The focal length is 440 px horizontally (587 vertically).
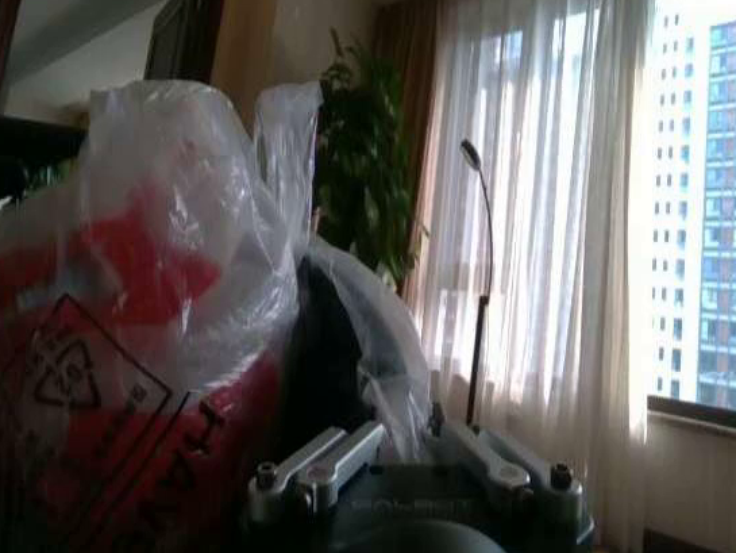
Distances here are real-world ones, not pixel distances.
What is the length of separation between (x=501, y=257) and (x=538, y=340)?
0.401 meters

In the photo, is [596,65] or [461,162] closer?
[596,65]

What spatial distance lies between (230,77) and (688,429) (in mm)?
2593

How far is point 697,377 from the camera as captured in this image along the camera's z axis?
200.3cm

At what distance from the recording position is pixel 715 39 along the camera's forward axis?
219.6 centimetres

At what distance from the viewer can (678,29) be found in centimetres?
229.6

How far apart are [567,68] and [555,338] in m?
1.137

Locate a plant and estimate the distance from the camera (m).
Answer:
[363,181], 2.075 m

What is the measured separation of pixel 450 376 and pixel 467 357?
13.0 centimetres

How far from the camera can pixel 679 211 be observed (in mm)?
2142

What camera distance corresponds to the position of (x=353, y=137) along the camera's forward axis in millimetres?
2073

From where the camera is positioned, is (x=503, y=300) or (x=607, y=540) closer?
(x=607, y=540)

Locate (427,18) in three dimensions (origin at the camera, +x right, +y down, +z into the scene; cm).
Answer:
(39.2, -127.7, 286.9)

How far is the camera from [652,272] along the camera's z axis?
2117 mm

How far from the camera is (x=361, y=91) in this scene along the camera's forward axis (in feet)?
6.784

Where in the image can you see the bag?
(195, 208)

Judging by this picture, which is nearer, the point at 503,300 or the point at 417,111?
the point at 503,300

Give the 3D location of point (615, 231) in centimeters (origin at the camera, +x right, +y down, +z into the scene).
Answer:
(119.5, -16.1, 208.5)

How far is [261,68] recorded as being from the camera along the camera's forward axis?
2307mm
